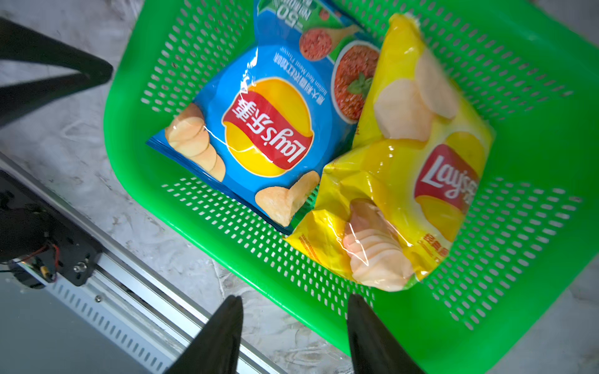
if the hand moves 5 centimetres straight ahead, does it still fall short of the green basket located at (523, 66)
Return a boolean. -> true
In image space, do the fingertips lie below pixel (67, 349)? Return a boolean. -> false
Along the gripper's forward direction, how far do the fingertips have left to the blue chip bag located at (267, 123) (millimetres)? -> 115 millimetres
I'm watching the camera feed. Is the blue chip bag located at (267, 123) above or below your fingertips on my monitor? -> above
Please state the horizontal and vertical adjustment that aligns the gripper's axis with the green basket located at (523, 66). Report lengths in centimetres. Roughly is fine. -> 17 centimetres to the right / 9 centimetres up
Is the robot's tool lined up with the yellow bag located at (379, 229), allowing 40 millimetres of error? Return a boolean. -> false
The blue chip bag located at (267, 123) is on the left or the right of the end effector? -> left
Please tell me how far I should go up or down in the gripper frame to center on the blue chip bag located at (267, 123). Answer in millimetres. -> 53 millimetres up
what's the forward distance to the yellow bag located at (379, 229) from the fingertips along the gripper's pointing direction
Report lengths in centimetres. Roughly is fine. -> 6 centimetres
